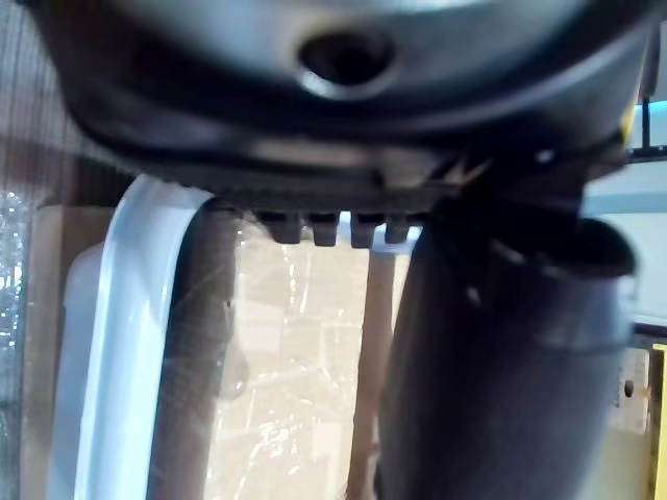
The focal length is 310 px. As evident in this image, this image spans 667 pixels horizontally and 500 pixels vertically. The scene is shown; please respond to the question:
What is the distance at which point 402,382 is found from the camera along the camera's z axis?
0.200 ft

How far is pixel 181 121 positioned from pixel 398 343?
0.054 m

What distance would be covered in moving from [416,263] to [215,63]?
0.149 ft

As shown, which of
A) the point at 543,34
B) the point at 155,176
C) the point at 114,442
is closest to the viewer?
the point at 543,34

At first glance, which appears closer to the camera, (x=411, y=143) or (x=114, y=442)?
(x=411, y=143)

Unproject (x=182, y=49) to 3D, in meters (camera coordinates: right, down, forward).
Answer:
(-0.021, -0.028, 0.040)

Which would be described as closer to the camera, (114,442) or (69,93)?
(69,93)

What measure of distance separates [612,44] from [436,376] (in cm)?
5.0

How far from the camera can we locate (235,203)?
0.270 ft

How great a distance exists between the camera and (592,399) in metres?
0.041

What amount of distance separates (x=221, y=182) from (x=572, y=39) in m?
0.055

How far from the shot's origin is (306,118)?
4.6 cm

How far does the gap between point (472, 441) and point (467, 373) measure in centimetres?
1.1

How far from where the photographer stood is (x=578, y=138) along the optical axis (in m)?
0.048

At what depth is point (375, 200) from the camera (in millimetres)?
61

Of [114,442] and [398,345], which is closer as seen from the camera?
[398,345]

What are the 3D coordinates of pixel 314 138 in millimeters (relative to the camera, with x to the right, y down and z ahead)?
(-5, -20, 48)

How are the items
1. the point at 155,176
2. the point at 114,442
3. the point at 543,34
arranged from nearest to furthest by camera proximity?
the point at 543,34, the point at 155,176, the point at 114,442

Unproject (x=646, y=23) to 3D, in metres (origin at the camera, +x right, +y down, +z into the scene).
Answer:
(0.033, -0.027, 0.033)

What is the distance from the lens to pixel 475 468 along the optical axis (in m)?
0.051

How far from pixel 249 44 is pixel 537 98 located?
39mm

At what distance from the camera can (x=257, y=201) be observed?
0.072m

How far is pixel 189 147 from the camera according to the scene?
0.050 meters
